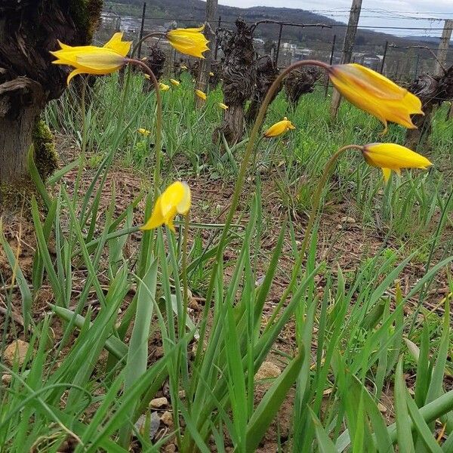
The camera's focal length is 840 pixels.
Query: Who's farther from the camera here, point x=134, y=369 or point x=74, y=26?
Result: Point x=74, y=26.
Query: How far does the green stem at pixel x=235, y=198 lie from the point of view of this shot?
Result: Roughly 26.3in.
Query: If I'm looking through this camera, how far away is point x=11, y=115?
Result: Roughly 39.1in.
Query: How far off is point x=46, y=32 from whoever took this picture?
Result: Roughly 37.9in.
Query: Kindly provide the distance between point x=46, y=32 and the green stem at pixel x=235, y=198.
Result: Roughly 16.3in.
